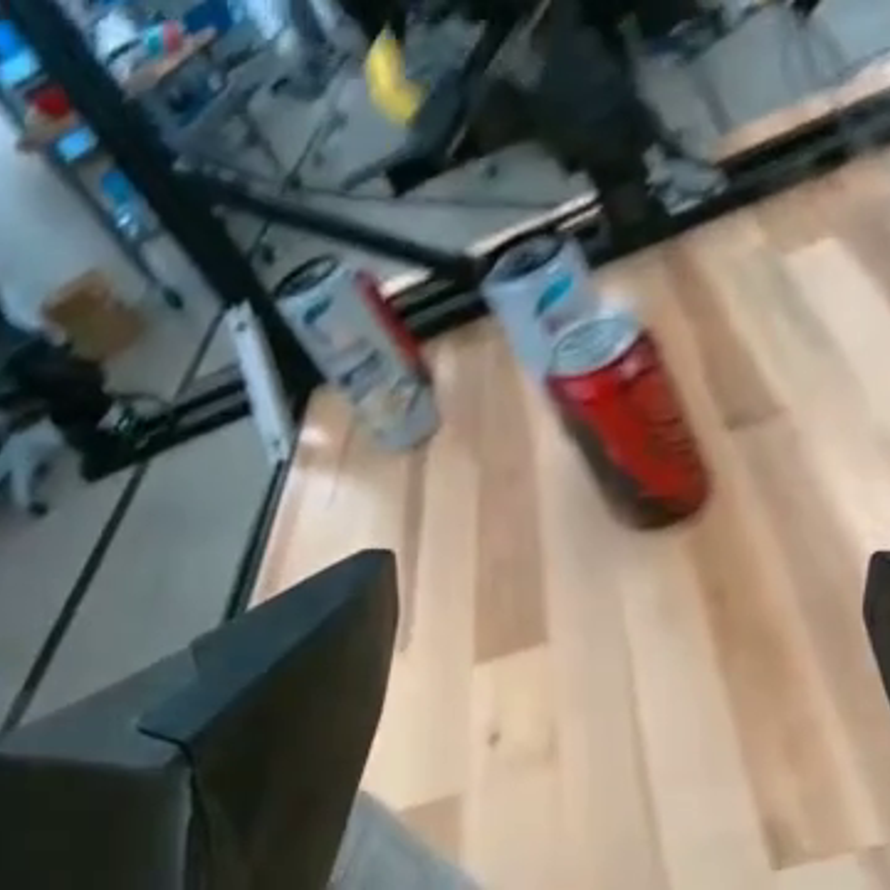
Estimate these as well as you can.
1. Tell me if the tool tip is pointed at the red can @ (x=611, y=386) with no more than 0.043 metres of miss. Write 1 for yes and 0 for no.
0
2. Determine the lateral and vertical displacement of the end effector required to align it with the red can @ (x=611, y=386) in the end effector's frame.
right by 0.015 metres, down by 0.057 metres
